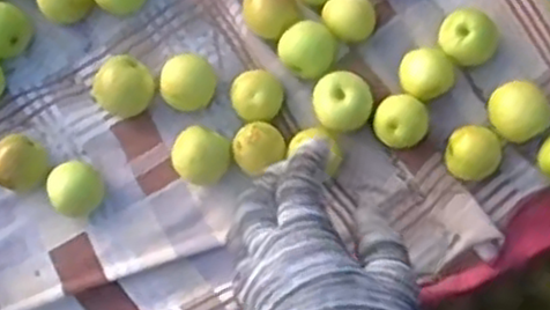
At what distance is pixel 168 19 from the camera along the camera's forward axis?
1.678 ft

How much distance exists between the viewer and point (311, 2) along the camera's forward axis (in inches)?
19.49

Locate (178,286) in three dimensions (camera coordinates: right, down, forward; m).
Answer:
(-0.055, 0.075, 0.479)

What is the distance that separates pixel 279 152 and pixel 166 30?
11.0 centimetres

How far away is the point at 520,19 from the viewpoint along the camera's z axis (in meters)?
0.493

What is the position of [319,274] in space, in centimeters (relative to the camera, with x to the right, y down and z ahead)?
(1.9, 5.0, 34.4)

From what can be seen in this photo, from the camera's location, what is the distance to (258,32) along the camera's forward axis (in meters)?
0.489

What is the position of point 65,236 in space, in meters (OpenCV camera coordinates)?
(-0.122, 0.047, 0.491)

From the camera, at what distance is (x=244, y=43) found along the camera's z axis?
0.504m

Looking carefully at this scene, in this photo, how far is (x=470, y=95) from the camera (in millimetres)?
485

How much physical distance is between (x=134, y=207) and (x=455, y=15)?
21.9cm

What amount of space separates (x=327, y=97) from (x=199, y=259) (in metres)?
0.119

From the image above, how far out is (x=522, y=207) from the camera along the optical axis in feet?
1.553

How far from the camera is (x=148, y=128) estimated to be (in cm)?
49.6

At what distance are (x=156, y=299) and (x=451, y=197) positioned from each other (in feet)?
0.588

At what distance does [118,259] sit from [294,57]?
15.4 centimetres

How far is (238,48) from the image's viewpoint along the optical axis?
0.506 m

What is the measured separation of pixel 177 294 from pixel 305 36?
0.166 m
